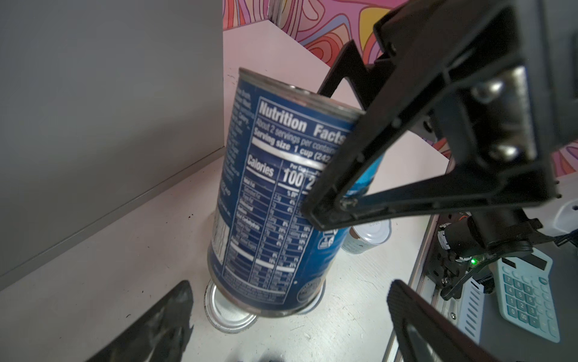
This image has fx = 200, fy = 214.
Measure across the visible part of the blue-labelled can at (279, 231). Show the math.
Real size ~ 11.3 cm
Edge pixels: (266, 316), (303, 89)
Size in the image = sqrt((303 - 266)**2 + (316 - 89)**2) = 230 px
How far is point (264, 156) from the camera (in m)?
0.083
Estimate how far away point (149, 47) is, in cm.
17.4
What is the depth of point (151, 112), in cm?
21.6
